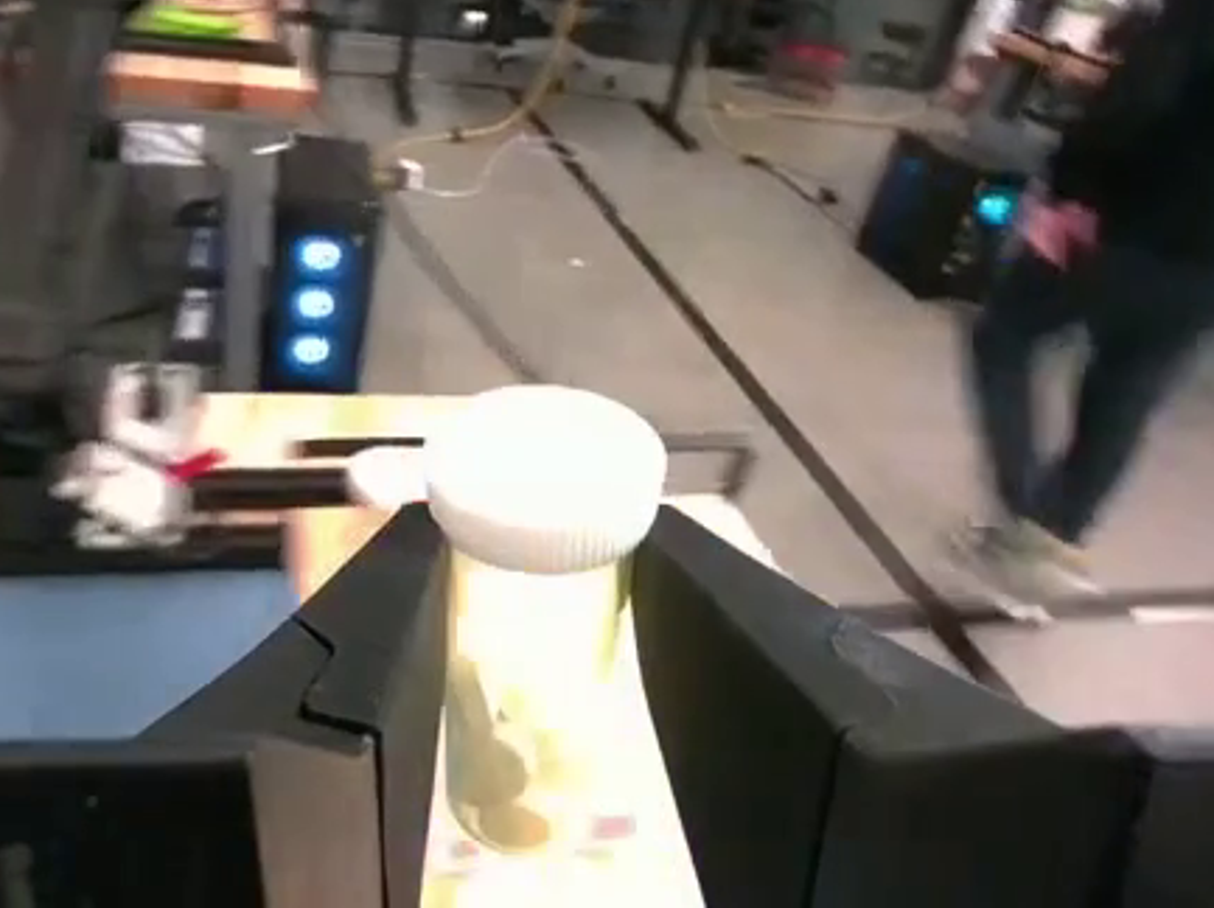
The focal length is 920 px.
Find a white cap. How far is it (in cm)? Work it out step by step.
Position in the image: (545, 461)
Endpoints: (427, 480), (663, 480)
Size in the image = 663 - 427 = 236 px
Real size ≈ 2.5 cm
Distance from the camera = focal length · real size / size in the image = 920 · 2.5 / 236 = 9.7 cm
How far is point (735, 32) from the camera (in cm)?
462.2
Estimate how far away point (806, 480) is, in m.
2.146
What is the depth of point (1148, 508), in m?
2.241
